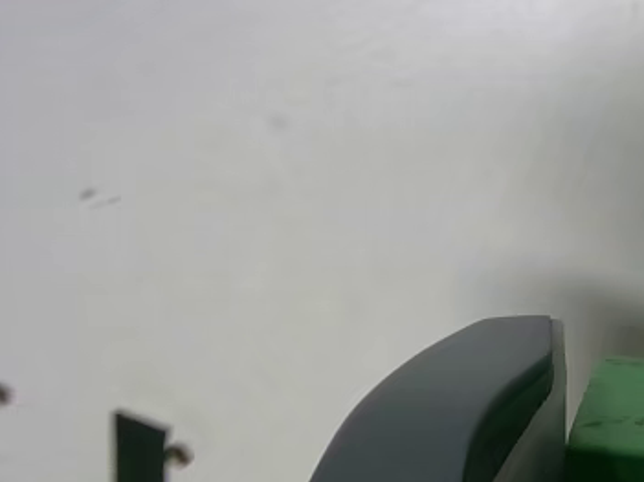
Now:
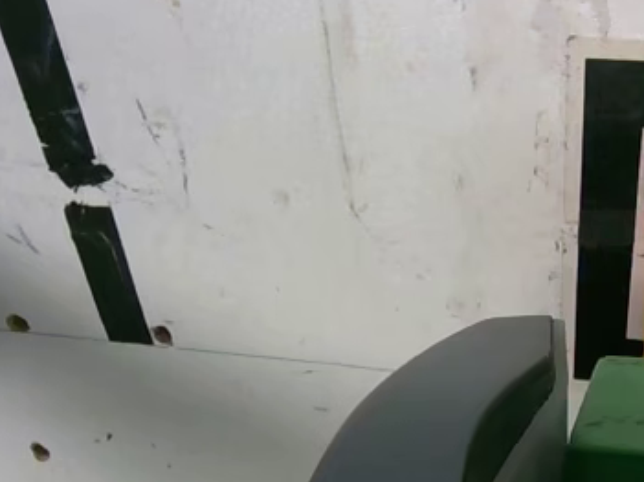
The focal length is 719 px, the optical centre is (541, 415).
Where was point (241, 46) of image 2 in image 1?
out of view
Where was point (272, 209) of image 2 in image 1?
out of view
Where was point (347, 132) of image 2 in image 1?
out of view
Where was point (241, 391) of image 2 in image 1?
out of view
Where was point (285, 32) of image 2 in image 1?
out of view
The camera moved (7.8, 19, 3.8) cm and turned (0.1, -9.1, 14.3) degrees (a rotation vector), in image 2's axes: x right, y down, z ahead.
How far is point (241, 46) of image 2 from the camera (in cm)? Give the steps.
In image 1: out of view, so can't triangulate
Depth ≈ 21.8 cm
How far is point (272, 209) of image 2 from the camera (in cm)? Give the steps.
In image 1: out of view, so can't triangulate
Depth ≈ 24.5 cm
